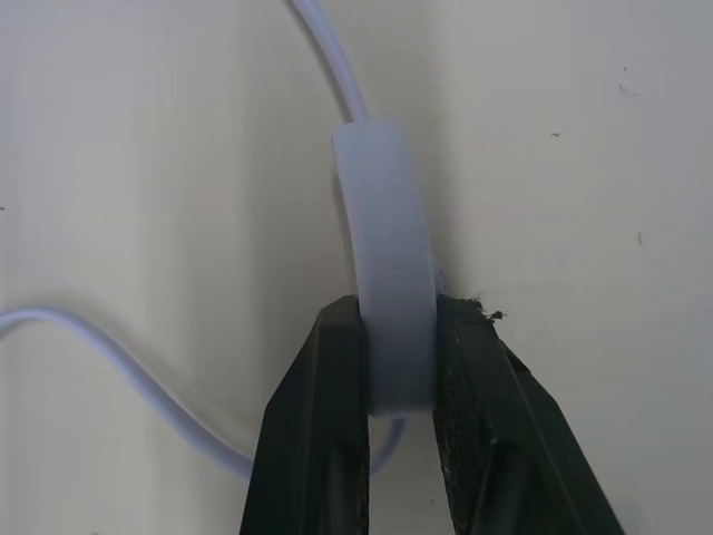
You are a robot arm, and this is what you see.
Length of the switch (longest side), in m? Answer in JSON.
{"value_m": 0.056}
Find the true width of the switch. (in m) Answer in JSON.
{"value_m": 0.015}
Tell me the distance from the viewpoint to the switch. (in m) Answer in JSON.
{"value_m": 0.080}
